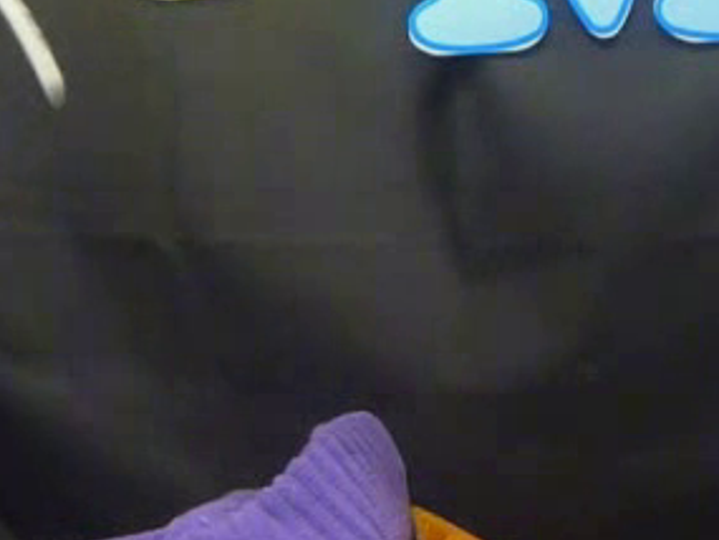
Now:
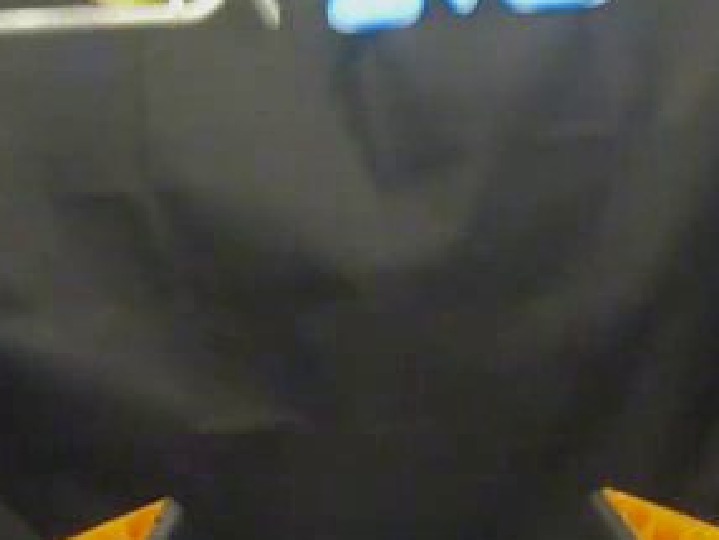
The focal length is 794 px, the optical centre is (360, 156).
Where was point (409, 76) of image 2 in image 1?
[519, 125]
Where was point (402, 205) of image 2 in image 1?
[496, 299]
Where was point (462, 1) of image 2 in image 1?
[603, 21]
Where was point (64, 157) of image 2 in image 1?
[82, 189]
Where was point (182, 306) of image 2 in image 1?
[206, 388]
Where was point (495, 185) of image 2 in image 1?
[626, 285]
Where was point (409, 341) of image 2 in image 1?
[483, 472]
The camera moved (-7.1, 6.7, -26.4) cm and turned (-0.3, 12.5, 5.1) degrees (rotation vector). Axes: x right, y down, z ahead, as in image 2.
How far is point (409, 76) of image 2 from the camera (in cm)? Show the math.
Same point in image 1: (519, 125)
Lens distortion: too large to triangulate
Estimated depth ≈ 93.7 cm
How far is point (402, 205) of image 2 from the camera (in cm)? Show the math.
Same point in image 1: (496, 299)
Lens distortion: too large to triangulate
Estimated depth ≈ 96.2 cm
